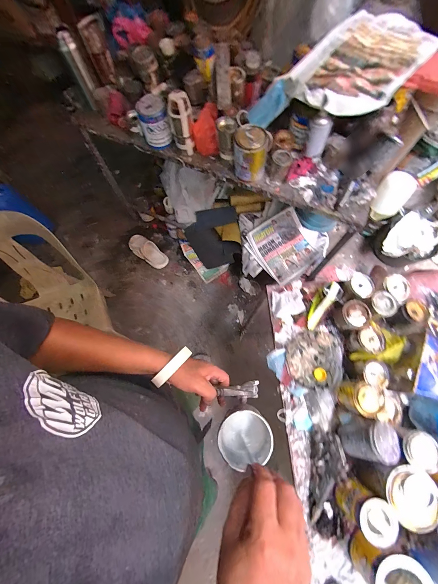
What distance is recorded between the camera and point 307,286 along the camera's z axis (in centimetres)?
80.3

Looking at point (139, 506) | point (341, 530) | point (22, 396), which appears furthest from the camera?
point (341, 530)

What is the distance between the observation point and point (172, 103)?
0.786m

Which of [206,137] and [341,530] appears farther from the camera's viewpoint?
[206,137]

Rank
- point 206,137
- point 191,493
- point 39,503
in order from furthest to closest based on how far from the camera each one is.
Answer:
point 206,137 > point 191,493 > point 39,503

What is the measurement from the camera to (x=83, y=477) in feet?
0.751

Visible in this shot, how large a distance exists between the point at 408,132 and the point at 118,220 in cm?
170.3

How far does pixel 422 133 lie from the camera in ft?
4.027

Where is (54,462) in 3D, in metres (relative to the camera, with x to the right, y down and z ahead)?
(-0.140, 0.145, 0.214)

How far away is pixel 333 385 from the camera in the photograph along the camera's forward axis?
67.6 cm

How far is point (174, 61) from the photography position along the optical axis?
94.9 cm

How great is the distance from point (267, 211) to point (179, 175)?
20.43 inches

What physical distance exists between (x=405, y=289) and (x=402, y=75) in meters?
0.639

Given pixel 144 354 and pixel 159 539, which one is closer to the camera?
pixel 159 539

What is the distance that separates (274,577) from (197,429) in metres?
0.318

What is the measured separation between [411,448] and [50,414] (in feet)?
2.269

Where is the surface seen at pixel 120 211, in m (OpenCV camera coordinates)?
(-0.650, -0.532, 1.664)

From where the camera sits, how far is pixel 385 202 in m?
1.427

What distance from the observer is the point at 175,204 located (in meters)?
1.531

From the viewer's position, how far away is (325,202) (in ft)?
2.824

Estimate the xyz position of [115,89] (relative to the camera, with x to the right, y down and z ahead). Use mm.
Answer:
(-417, -816, 1016)

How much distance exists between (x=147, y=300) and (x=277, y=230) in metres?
0.851

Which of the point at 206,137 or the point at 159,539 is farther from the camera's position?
the point at 206,137
